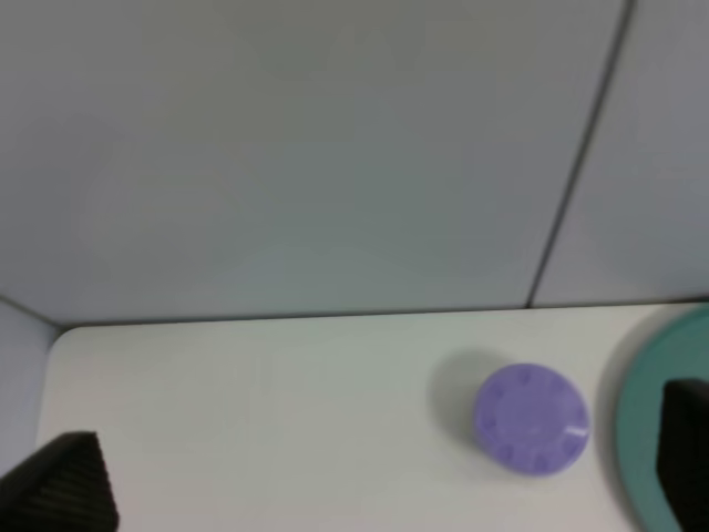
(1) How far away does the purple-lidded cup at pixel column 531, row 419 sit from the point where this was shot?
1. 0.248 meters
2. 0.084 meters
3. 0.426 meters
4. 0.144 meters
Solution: 3. 0.426 meters
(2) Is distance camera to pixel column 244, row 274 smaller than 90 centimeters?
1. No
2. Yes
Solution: 2. Yes
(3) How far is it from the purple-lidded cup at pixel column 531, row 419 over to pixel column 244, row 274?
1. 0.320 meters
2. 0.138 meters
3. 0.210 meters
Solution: 3. 0.210 meters
